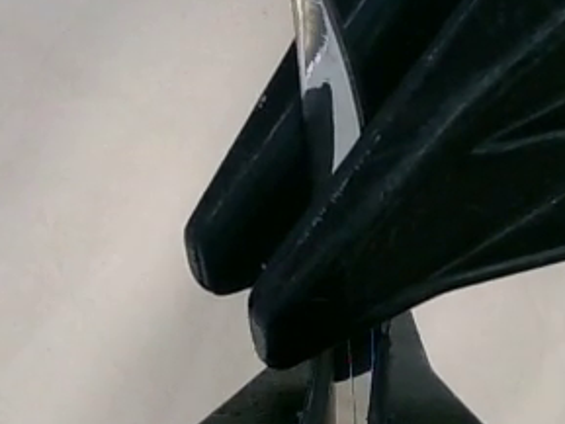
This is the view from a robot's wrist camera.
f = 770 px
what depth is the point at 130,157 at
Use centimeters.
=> 45.8
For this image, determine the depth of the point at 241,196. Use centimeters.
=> 10.4
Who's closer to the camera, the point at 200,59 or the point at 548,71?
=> point at 548,71
